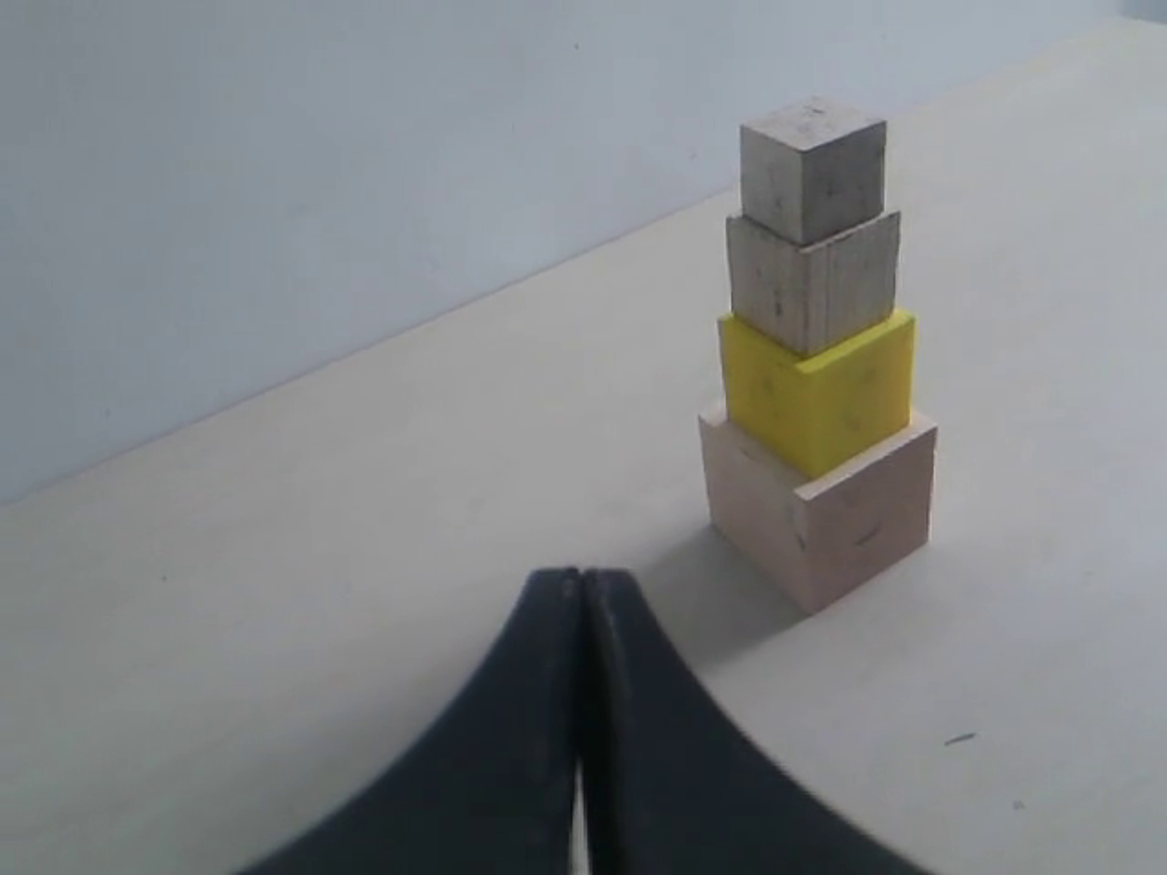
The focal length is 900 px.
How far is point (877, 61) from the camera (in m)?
0.76
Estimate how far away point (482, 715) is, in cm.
8.0
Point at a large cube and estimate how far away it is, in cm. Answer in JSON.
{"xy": [821, 504], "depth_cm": 36.4}
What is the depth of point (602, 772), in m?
0.09
